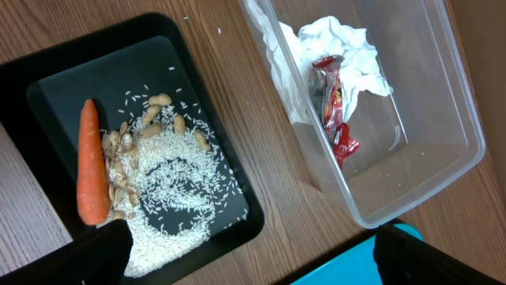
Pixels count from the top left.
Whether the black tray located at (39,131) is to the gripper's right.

No.

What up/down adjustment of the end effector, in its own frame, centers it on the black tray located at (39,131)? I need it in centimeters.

3.6 centimeters down.

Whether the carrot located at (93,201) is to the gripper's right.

No.

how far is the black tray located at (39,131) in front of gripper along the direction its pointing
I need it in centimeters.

~18.0 centimeters.

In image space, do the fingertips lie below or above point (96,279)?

Above.

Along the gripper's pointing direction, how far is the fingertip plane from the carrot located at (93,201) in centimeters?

~14.3 centimeters.

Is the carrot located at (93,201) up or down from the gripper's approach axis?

Down.

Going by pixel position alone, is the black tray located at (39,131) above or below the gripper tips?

Above.

